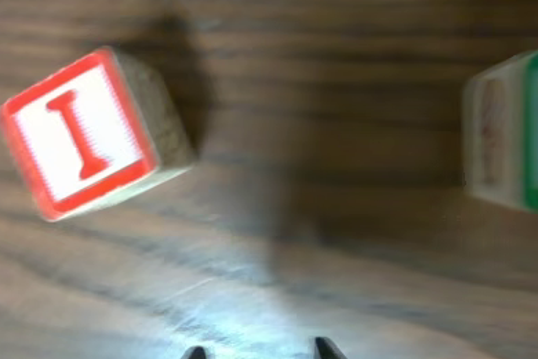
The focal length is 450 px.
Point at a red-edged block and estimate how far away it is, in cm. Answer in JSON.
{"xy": [73, 123], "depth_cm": 10.0}
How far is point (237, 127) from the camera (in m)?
0.124
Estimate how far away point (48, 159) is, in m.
0.102
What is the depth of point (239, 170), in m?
0.125
